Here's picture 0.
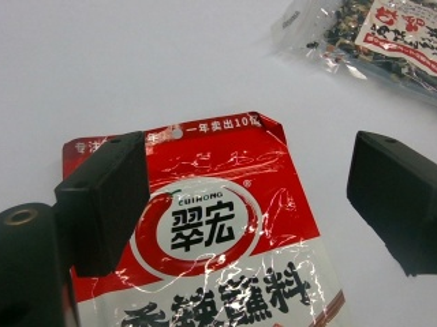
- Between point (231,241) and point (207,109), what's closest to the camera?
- point (231,241)
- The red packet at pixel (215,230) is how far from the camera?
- roughly 194 millimetres
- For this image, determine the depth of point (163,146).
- roughly 209 millimetres
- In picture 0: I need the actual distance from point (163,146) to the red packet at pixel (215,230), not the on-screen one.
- roughly 69 millimetres
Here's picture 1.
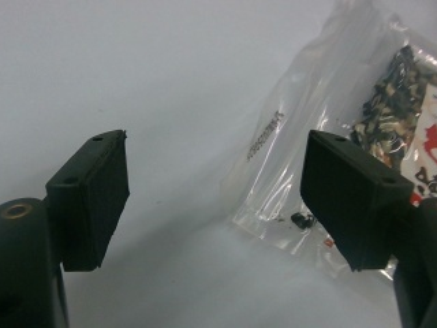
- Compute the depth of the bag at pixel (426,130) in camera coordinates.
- roughly 169 millimetres
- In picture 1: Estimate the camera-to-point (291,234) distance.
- roughly 132 millimetres
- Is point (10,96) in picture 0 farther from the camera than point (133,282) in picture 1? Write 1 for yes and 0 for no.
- 1
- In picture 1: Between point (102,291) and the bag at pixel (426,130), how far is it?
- roughly 181 millimetres
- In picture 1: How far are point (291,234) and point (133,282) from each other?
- roughly 70 millimetres
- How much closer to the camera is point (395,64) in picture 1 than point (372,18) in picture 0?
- 95 millimetres
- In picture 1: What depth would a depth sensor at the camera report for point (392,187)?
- roughly 76 millimetres
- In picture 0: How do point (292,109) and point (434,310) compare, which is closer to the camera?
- point (434,310)
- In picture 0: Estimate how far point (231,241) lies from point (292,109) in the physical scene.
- roughly 123 millimetres
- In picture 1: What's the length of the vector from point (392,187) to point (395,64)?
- roughly 147 millimetres
